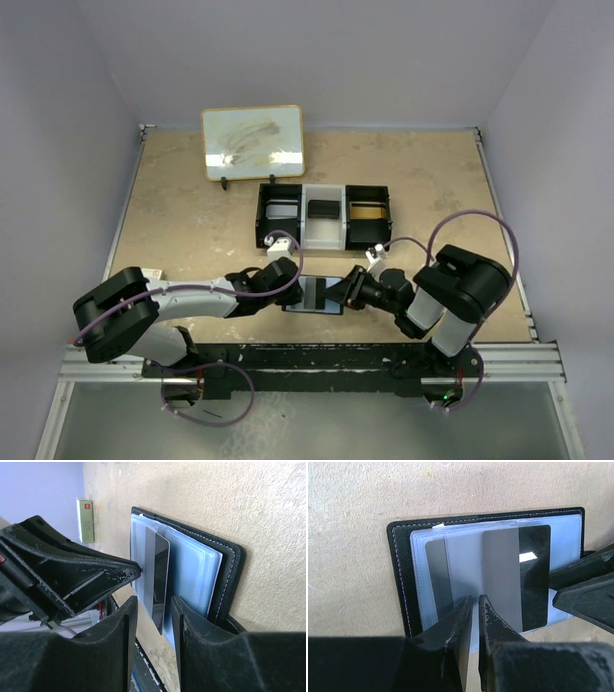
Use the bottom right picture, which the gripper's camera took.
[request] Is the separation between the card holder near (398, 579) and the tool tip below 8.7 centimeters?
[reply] yep
